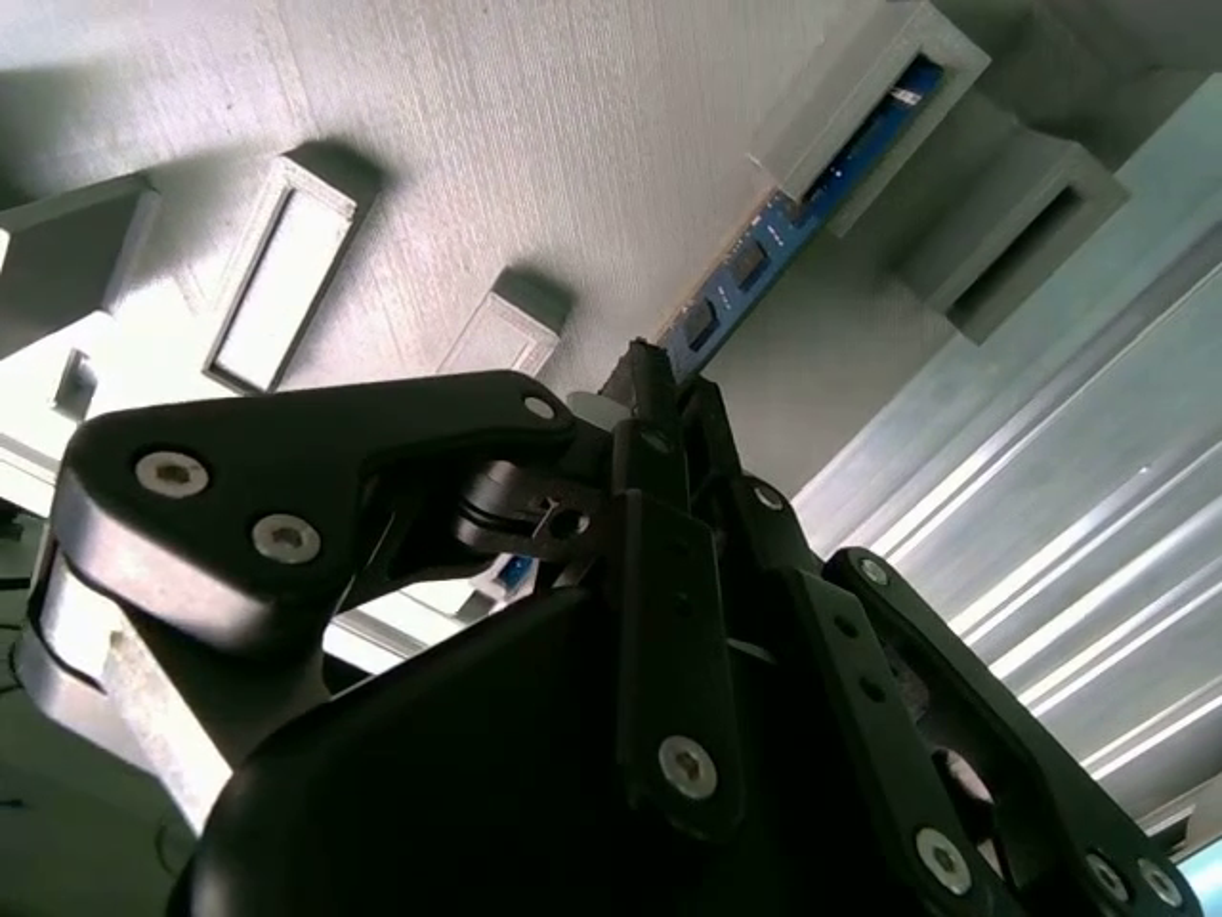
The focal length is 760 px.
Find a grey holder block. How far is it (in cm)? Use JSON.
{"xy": [1045, 195], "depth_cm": 12.9}
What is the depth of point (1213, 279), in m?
0.167
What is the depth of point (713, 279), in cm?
15.9
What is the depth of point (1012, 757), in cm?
9.1
